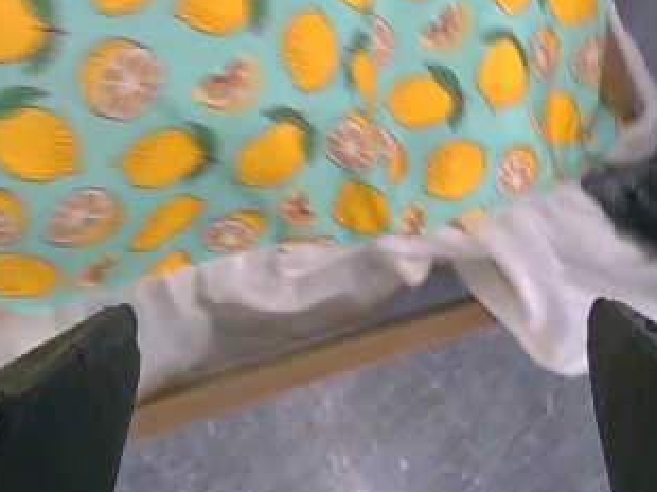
The actual distance between the surface at (x=344, y=490) and the surface at (x=5, y=253) is close to 214 mm.
Relative to the surface at (x=179, y=420), the surface at (x=655, y=5) is further back by 179 mm.
Between the surface at (x=547, y=126) and the surface at (x=344, y=490), the lens is nearest to the surface at (x=547, y=126).
The image puts the surface at (x=537, y=174) at a depth of 293 mm.
For the surface at (x=600, y=51) versus the surface at (x=5, y=253), closer to the camera is the surface at (x=5, y=253).
The segment joining the surface at (x=537, y=174) and the surface at (x=547, y=126) has a length of 21 mm.
The segment joining the surface at (x=179, y=420) and the surface at (x=600, y=51) has a length of 205 mm.
